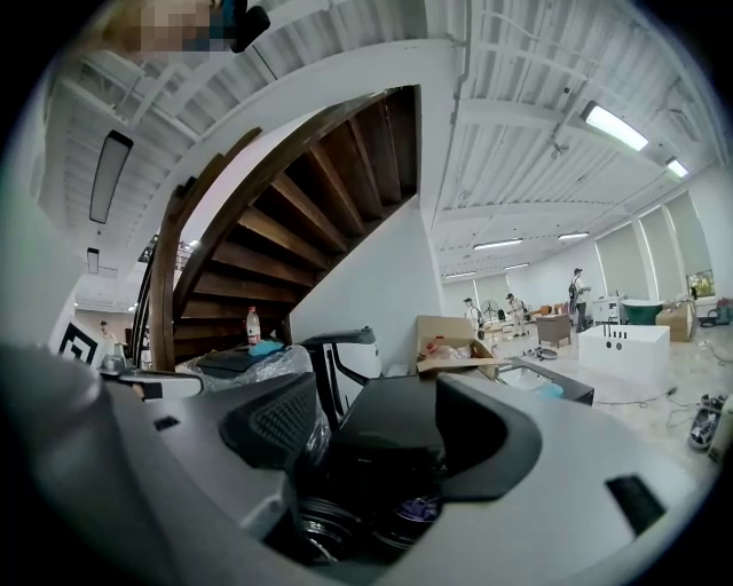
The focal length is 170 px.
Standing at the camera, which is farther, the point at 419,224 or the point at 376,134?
the point at 419,224

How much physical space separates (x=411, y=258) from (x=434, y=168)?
0.891 m

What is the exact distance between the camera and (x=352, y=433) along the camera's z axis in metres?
0.427

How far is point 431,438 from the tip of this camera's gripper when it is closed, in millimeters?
437

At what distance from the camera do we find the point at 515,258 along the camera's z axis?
3.727 meters

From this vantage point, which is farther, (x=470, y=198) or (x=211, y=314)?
(x=470, y=198)

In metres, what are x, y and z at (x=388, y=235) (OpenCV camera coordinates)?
(0.190, -0.625, 1.834)

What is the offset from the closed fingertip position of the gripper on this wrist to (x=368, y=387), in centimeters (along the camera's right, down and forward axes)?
(-0.9, 41.7, 68.3)

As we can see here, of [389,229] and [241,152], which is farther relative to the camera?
[389,229]

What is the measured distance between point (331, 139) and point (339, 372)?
5.137 ft

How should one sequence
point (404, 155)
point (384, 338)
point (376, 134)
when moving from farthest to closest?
point (384, 338)
point (404, 155)
point (376, 134)

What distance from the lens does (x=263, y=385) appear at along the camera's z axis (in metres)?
0.066

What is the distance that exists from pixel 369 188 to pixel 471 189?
149.8 cm

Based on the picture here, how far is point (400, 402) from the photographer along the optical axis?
589 mm

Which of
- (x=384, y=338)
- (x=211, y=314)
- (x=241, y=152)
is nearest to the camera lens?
(x=241, y=152)

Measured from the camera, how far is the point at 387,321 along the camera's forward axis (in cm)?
176.4

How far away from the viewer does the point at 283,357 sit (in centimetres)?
66.6

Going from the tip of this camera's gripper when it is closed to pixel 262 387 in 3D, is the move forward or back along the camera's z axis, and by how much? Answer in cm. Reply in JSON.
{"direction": "back", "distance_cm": 4.3}

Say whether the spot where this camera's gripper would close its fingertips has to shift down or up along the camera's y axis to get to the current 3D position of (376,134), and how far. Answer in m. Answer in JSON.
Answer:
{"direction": "up", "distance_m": 1.114}

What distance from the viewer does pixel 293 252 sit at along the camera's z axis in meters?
1.269

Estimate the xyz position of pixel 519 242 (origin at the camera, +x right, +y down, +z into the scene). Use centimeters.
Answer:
(312.8, -106.2, 293.0)

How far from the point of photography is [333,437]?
409 mm

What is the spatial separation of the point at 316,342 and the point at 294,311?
81.6 cm

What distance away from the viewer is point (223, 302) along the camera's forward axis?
1195 mm

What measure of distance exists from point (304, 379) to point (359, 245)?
186.7cm

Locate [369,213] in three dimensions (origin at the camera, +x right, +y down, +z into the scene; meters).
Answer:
(-0.021, -0.809, 1.683)

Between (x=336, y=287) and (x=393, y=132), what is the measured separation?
1.544m
